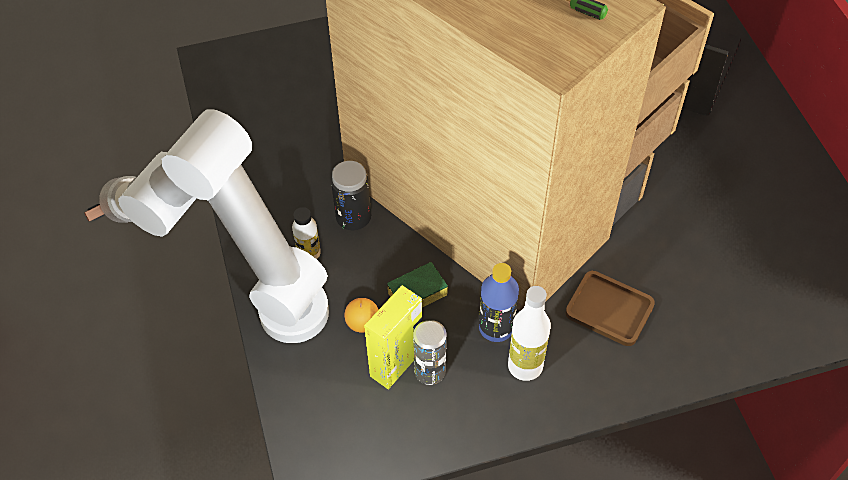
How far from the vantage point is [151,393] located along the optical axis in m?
2.781

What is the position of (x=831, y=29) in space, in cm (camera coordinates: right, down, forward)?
(75.5, -39.0, 192.9)

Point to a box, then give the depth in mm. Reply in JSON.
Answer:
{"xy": [393, 336], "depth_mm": 1640}

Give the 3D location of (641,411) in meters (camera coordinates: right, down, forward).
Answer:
(0.361, 0.285, 1.730)

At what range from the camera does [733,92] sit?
6.992 ft

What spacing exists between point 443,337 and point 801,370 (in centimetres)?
62.4

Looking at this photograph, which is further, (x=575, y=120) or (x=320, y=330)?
(x=320, y=330)

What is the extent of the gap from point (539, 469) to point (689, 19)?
4.440 ft

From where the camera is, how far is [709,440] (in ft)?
8.835

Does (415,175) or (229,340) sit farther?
(229,340)

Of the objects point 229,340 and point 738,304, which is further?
point 229,340

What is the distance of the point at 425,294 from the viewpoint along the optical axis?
71.78 inches

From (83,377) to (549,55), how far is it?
74.07 inches

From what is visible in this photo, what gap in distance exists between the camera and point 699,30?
1.675 metres

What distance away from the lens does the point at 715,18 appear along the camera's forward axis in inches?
88.70

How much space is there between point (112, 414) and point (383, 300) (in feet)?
3.991

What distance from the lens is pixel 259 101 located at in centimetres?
212.7

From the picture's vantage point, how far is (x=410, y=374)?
1.772 meters

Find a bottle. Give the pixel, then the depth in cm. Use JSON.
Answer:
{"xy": [529, 337], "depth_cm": 164.7}
